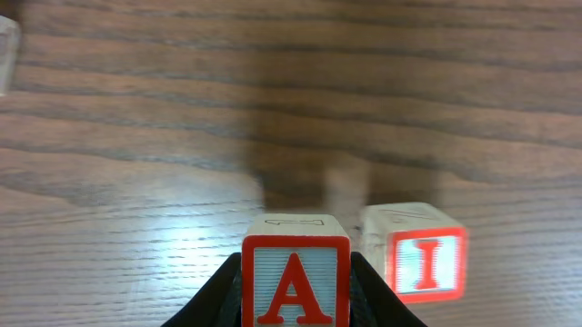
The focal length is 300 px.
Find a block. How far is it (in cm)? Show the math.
Location: (296, 244)
Endpoints: (242, 270), (349, 270)
Span in pixels = 349 − 242 = 107 px
True span ≈ 2.9 cm
Depth = focal length × true span ÷ span in pixels = 300 × 2.9 ÷ 107 = 8.1 cm
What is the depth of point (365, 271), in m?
0.079
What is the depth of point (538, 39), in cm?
12.8
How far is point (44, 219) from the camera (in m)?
0.127
